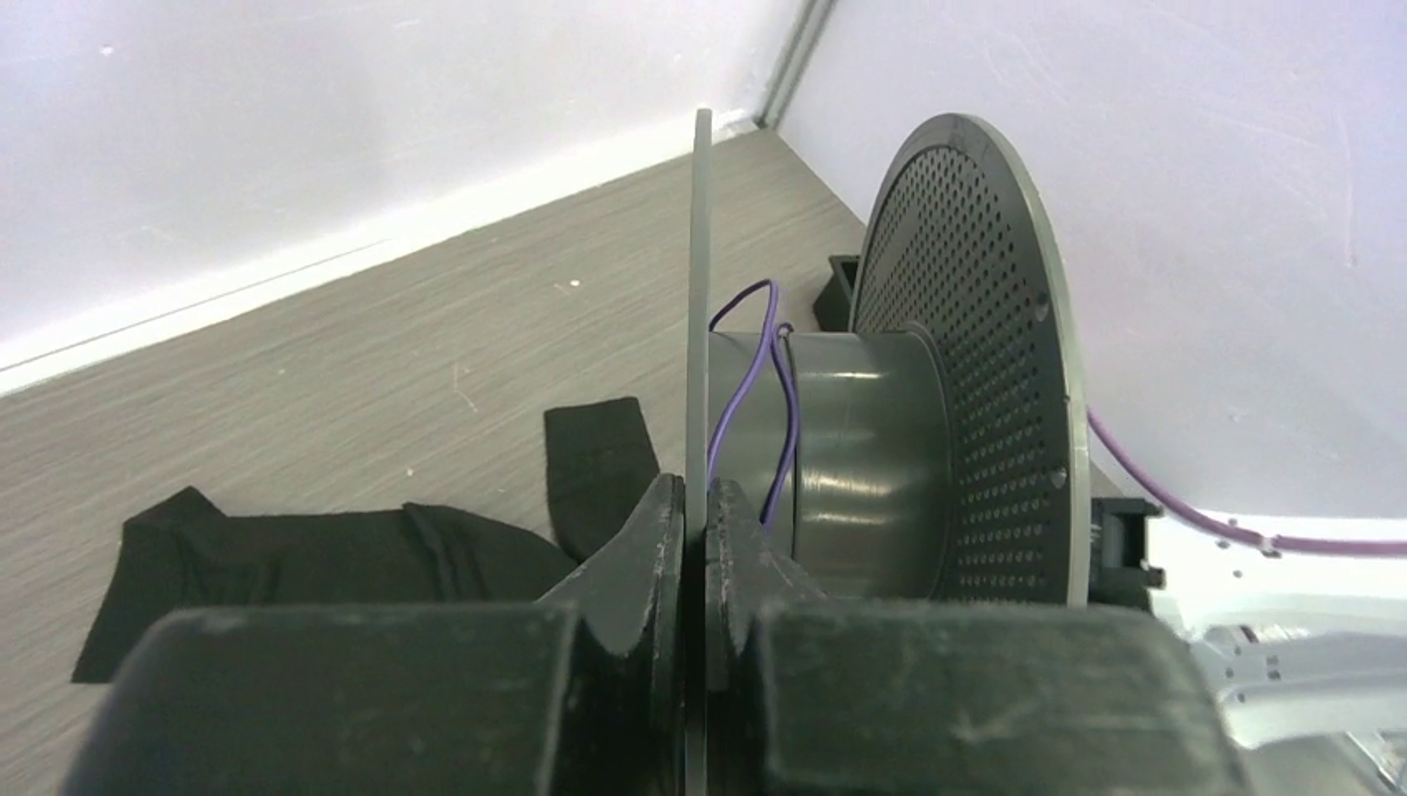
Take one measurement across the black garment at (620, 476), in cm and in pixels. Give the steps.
True span ≈ 9.9 cm
Edge pixels: (548, 487), (660, 470)
Span in pixels = √((660 - 548)² + (487 - 470)²) = 113 px
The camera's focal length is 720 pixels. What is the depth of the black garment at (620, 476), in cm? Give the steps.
Depth = focal length × true span / span in pixels = 720 × 9.9 / 113 = 63.1 cm
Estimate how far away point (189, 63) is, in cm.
48.5
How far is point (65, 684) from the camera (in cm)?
46.8
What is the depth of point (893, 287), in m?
0.207
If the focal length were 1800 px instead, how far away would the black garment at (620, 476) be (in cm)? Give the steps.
Depth = focal length × true span / span in pixels = 1800 × 9.9 / 113 = 157.7 cm
